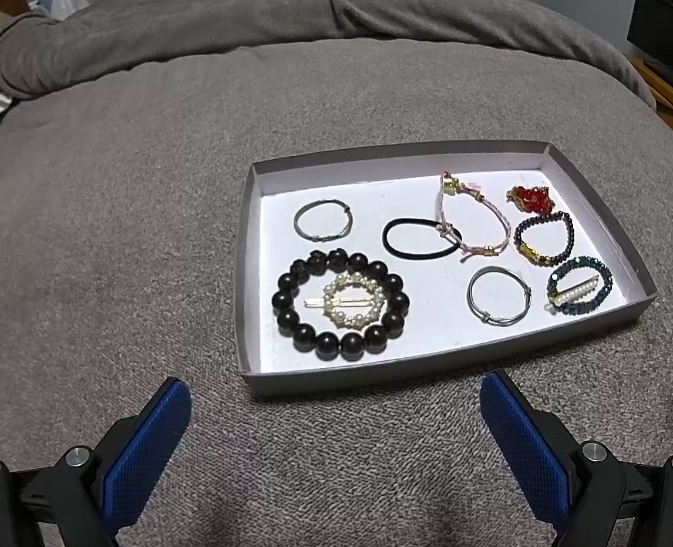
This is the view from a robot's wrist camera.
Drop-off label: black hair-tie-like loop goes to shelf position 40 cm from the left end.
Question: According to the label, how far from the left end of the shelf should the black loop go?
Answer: It should go 40 cm from the left end of the shelf.

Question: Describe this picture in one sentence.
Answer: A gripper with two blue-padded fingers faces a shallow box of bracelets, hair clips and other small accessories resting on a soft grey cover.

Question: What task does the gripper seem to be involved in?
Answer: It seems to be picking up or sorting bracelets and small accessories in a box.

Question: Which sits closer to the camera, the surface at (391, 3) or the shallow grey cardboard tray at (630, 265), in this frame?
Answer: shallow grey cardboard tray at (630, 265)

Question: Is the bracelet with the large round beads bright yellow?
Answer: No, it's dark brown or black.

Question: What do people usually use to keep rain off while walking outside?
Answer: An umbrella or raincoat

